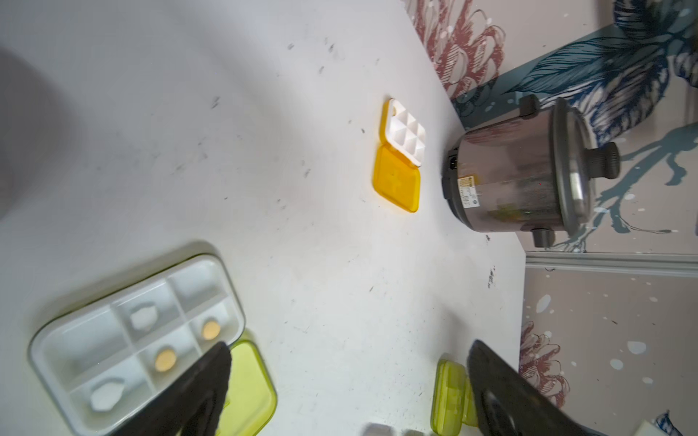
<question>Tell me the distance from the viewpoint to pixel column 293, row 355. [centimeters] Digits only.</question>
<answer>23.2</answer>
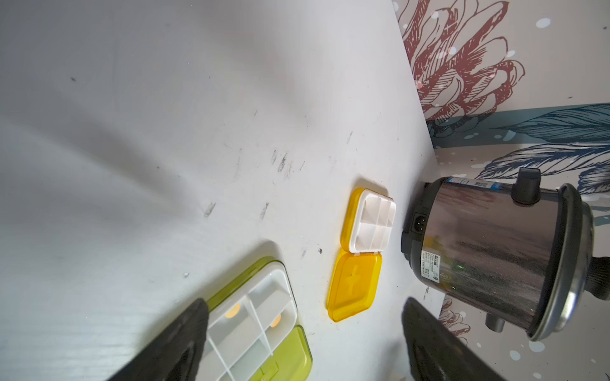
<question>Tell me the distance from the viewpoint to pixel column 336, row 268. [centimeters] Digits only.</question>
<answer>23.5</answer>
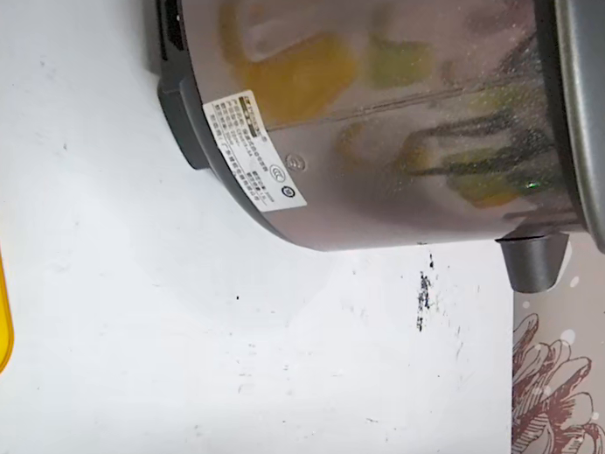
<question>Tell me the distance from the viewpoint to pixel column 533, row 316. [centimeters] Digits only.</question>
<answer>76.8</answer>
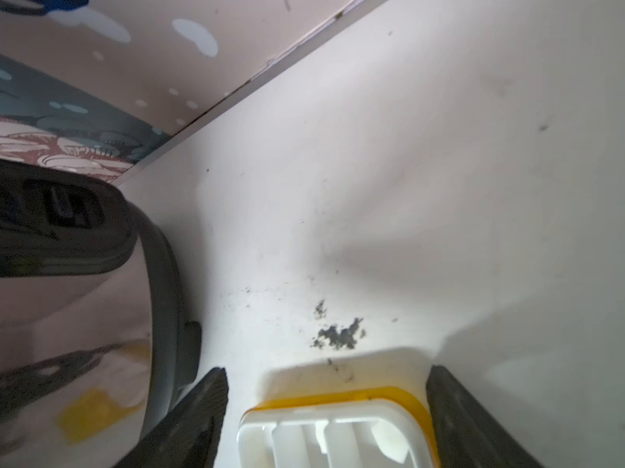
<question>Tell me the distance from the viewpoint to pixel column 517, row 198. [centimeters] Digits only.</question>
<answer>8.4</answer>
